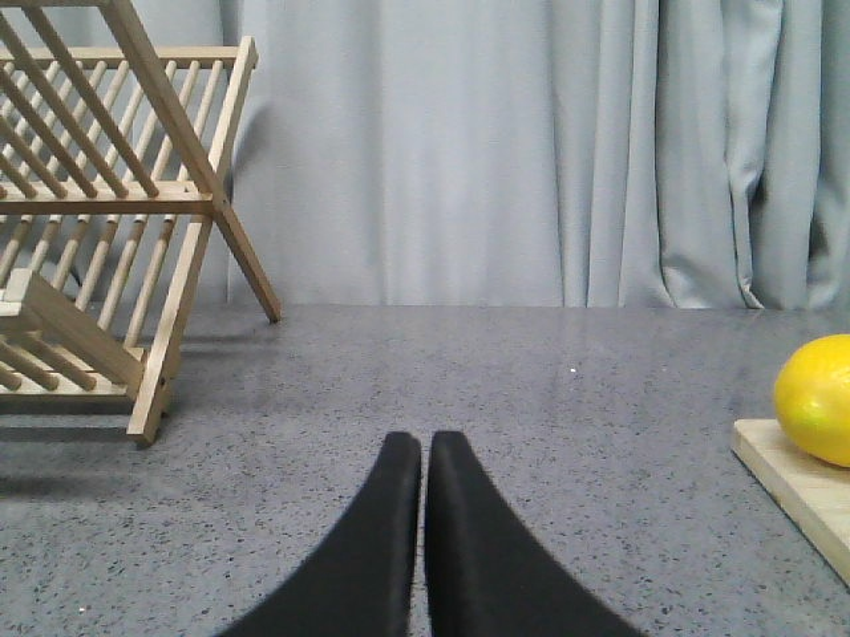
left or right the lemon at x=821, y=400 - Right
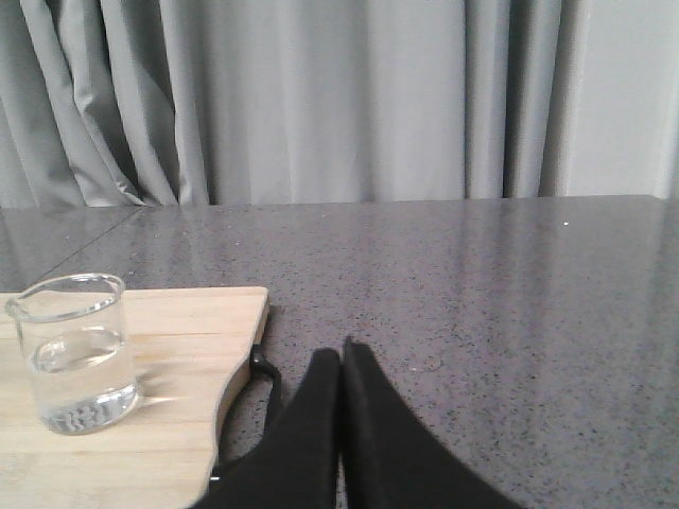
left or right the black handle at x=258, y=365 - Left
